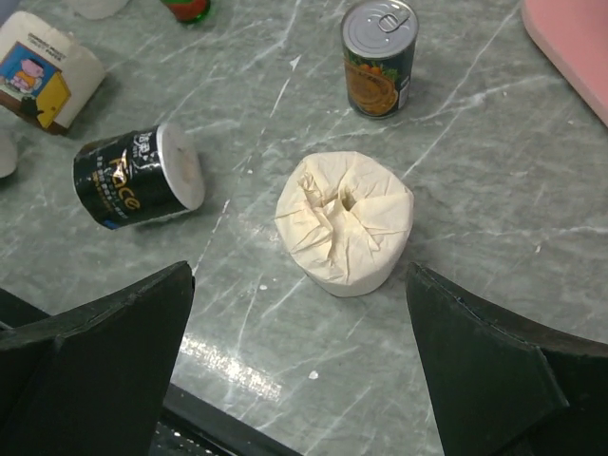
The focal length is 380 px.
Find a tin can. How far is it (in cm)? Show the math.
Pixel: (378, 28)
Edges: (345, 59), (412, 59)
Size in the image = 412 − 345 = 67 px
True size ≈ 6.6 cm
Depth = focal length × true size / size in the image = 380 × 6.6 / 67 = 37.4 cm
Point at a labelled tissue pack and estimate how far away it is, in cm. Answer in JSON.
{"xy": [51, 75], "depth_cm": 44.9}
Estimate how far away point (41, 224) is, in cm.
48.7
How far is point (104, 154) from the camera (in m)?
0.379
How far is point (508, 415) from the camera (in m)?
0.072
